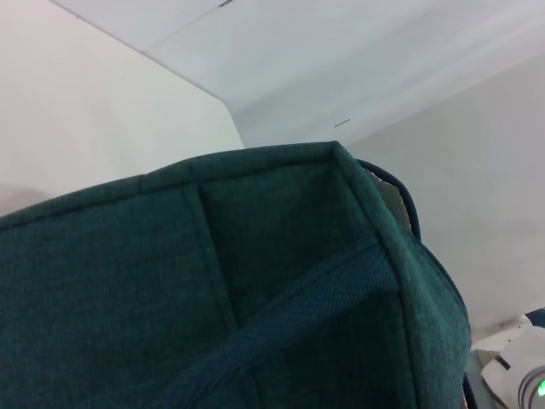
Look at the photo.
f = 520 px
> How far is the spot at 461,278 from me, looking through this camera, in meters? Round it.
~1.54 m
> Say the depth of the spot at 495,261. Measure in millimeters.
~1513 mm
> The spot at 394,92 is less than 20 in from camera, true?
nope
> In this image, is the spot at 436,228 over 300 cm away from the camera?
nope
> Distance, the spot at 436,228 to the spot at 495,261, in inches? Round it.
~7 in
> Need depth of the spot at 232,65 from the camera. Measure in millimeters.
~677 mm
